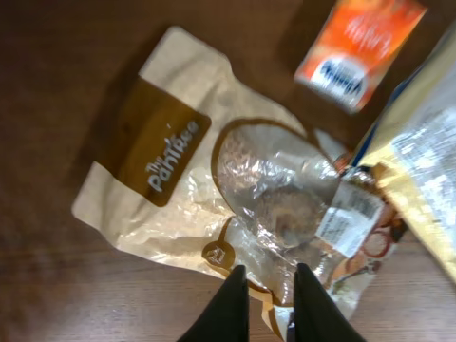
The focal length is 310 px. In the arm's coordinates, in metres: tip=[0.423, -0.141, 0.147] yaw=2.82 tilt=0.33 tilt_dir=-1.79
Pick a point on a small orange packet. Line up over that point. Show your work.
Small orange packet: pixel (369, 28)
Where the gripper would land: (278, 196)
Offset right in the picture ≈ 0.057 m
Offset up in the picture ≈ 0.113 m
Picture right, in the arm's axes = (cos(yaw), sin(yaw)) = (cos(2.82), sin(2.82)) = (-0.949, 0.316)
Picture up, in the arm's axes = (-sin(yaw), cos(yaw)) = (-0.316, -0.949)
Move = offset right × picture right + offset up × picture up = 0.057 × (-0.949, 0.316) + 0.113 × (-0.316, -0.949) = (-0.090, -0.089) m
Target = tip + move = (0.423, -0.141) + (-0.090, -0.089) = (0.333, -0.230) m
Distance to move = √((-0.090)² + (-0.089)²) = 0.127 m
Lined up to begin with (within 0.02 m)? 0.127 ≥ 0.02, so no
